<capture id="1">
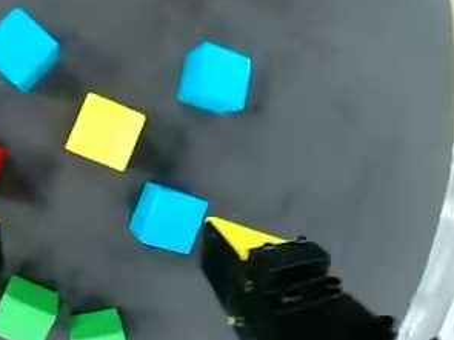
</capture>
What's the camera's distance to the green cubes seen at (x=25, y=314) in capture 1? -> 134 mm, roughly.
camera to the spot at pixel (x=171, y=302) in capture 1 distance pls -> Somewhere near 202 mm.
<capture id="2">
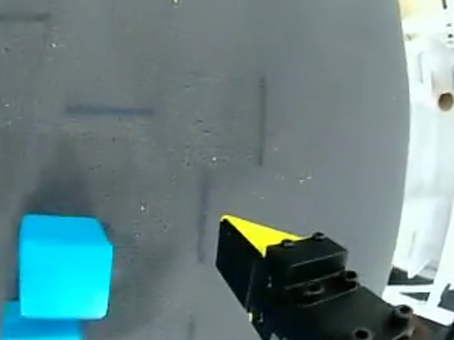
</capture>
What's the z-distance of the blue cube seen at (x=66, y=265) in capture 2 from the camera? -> The camera is 92 mm from the blue cube seen at (x=66, y=265) in capture 2.
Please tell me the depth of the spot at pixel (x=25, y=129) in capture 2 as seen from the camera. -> 103 mm or so.
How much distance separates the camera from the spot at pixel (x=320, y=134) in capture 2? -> It's about 188 mm away.
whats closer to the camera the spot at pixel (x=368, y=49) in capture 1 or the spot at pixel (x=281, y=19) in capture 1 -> Going with the spot at pixel (x=281, y=19) in capture 1.
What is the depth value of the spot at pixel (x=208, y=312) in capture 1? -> The spot at pixel (x=208, y=312) in capture 1 sits about 216 mm away.
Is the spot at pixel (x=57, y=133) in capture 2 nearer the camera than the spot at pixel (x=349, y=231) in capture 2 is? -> Yes
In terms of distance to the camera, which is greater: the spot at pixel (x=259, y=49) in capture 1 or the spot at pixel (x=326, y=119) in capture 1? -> The more distant is the spot at pixel (x=326, y=119) in capture 1.
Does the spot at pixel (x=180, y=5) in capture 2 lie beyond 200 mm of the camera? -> No
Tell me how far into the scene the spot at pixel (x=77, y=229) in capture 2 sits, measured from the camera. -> 105 mm.
